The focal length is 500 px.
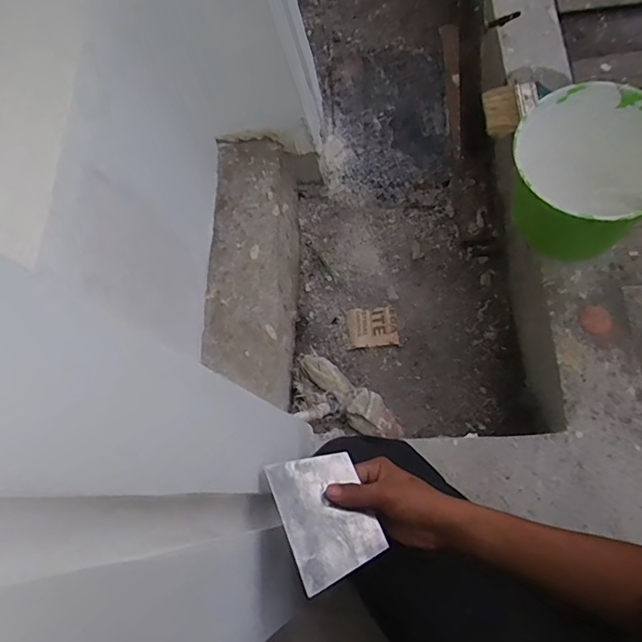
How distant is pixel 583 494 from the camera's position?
68.0cm

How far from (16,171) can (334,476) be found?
0.482m

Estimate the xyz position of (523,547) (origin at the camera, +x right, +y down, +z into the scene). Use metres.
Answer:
(0.193, 0.217, 0.473)

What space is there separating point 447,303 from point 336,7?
988 millimetres

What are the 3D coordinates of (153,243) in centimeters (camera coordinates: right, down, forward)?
(-24.0, -11.3, 72.6)

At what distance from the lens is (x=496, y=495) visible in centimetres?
69.9

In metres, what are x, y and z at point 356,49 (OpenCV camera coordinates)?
(0.098, -0.737, 1.340)

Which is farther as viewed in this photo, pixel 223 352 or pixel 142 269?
pixel 223 352

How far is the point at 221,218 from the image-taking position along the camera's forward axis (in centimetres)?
97.8

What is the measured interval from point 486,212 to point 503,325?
259 mm

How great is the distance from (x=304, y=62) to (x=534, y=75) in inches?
17.45

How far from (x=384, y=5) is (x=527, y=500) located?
1394 millimetres

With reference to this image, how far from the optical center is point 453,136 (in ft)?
3.827

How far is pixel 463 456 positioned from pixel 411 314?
0.407 m

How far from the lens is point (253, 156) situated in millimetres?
1017

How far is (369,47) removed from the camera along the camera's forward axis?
4.436 ft

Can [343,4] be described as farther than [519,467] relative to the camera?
Yes

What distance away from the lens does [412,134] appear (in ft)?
4.002

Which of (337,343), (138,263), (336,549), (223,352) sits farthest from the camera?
(337,343)

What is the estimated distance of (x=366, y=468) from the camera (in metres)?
0.529

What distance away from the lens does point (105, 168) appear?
0.621 meters

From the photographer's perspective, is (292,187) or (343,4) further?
(343,4)

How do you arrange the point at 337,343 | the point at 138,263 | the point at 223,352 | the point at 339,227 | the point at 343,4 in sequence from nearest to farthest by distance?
the point at 138,263
the point at 223,352
the point at 337,343
the point at 339,227
the point at 343,4
